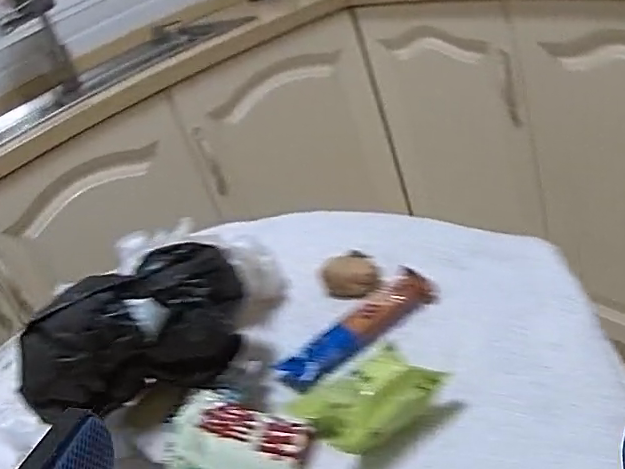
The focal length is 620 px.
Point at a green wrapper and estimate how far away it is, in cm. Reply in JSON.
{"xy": [357, 409], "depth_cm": 31.8}
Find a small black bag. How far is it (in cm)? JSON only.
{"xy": [107, 337], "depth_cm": 32.1}
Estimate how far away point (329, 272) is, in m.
0.458
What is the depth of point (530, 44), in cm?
99.3
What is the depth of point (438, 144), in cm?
133.2
